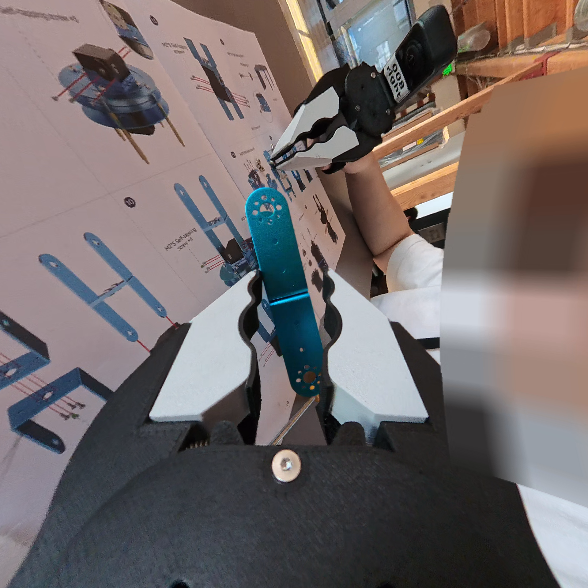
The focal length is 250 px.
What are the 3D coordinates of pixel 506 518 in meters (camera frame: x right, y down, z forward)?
(0.040, 0.042, 0.046)

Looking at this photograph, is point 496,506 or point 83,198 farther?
point 83,198

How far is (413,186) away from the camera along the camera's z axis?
221.8 cm

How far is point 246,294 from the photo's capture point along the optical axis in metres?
0.110

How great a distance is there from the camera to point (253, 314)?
0.106m

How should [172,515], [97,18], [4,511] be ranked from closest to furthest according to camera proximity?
[172,515] → [4,511] → [97,18]

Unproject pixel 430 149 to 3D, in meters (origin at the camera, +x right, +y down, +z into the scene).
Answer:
(2.750, -2.917, 4.983)

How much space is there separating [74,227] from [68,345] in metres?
0.048

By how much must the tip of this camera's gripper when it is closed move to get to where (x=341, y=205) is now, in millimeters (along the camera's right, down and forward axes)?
(84, -143, 287)

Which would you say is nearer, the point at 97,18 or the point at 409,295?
the point at 97,18

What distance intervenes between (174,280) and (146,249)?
2.0 centimetres

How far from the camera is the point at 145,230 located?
5.00 inches

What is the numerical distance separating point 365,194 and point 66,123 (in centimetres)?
39.7

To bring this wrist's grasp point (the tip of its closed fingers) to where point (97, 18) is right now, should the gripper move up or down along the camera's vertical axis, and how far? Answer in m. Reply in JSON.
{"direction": "up", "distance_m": 0.127}

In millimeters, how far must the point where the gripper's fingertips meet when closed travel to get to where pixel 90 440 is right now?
117

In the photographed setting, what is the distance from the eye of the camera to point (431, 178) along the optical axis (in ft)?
7.018

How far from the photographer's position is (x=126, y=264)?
0.381 feet

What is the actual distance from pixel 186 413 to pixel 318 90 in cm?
31.3

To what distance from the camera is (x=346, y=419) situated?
70mm

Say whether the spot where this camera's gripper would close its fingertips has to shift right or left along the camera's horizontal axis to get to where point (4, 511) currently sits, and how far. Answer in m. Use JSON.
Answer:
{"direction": "left", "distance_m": 0.086}

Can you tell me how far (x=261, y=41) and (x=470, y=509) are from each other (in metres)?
0.450

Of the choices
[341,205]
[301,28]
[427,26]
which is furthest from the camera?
[301,28]

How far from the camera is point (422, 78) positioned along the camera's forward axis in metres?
0.230

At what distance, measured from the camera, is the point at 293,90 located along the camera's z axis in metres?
0.371

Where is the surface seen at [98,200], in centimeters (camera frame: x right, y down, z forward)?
(-8.9, -4.3, 11.2)

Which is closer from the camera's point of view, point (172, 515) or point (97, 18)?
point (172, 515)

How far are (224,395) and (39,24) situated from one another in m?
0.173
